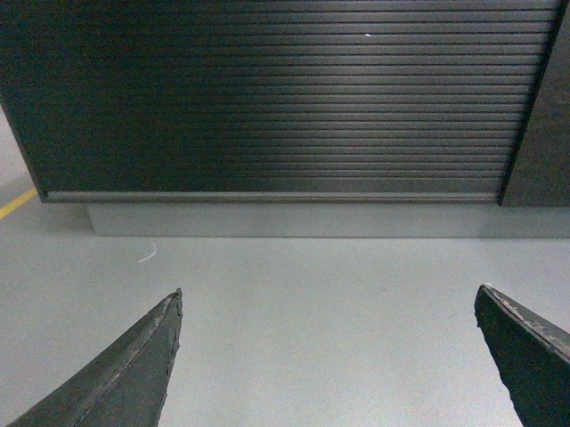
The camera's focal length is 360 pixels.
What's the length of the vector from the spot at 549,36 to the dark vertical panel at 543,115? 7.0 inches.
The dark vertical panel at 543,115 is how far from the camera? 33.7 inches.
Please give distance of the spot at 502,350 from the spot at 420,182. 37.3 inches.
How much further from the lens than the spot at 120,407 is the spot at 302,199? 38.3 inches.
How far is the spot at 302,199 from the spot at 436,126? 16.0 inches.
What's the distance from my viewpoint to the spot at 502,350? 3.4 inches.
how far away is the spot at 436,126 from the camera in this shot 35.5 inches.
